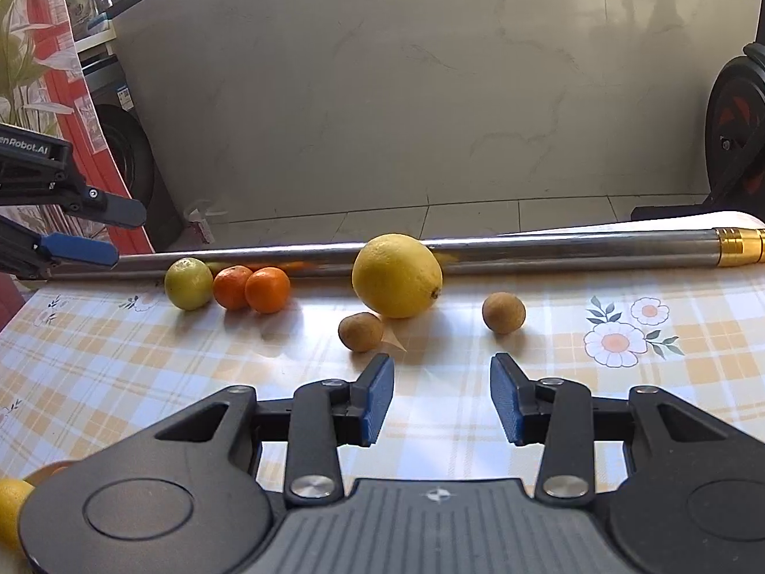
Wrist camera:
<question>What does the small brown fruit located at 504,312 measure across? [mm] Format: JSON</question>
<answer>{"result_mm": 26}</answer>
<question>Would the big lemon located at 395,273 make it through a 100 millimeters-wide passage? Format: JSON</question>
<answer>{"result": true}</answer>
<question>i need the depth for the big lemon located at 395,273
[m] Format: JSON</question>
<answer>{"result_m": 0.258}</answer>
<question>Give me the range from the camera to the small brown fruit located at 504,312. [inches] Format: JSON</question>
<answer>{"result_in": 9.8}</answer>
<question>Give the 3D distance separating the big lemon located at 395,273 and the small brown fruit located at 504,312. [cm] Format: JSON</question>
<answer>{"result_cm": 6.9}</answer>
